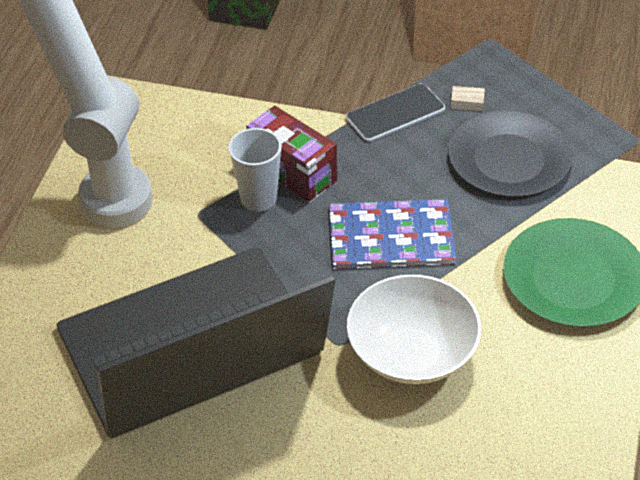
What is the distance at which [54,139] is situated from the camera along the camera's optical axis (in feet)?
11.194

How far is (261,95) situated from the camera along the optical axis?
350.9 cm

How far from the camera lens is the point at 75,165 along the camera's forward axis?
84.26 inches

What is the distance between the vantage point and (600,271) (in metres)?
1.972

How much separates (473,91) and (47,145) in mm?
1504

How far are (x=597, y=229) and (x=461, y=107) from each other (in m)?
0.331

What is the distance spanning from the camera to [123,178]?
2.012 metres

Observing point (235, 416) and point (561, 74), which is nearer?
point (235, 416)

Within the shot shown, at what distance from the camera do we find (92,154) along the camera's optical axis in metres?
1.947

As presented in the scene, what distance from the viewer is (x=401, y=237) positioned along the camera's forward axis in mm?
2011

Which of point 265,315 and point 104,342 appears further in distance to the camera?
point 104,342

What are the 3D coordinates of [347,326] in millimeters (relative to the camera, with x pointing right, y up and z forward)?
(37, -116, 1843)

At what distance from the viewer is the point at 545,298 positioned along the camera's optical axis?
76.35 inches

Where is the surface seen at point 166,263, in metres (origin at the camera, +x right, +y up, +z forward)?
(-0.224, -0.034, 2.001)

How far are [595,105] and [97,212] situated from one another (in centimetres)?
178.7

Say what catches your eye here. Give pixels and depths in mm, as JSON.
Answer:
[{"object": "laptop", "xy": [198, 351], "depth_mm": 1700}]

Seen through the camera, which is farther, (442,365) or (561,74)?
(561,74)

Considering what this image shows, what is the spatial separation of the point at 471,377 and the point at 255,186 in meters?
0.431
